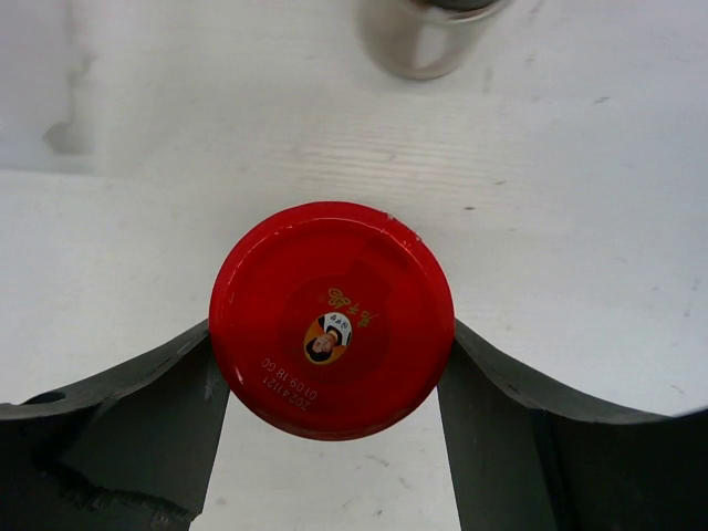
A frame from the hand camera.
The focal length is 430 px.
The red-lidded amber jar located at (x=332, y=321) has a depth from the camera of 4.6 in.
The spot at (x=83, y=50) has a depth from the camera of 9.1 in.
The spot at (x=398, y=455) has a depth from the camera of 10.5 in.
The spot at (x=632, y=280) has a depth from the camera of 9.9 in.
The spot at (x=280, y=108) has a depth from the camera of 9.3 in.
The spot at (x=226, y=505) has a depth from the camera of 10.7 in.
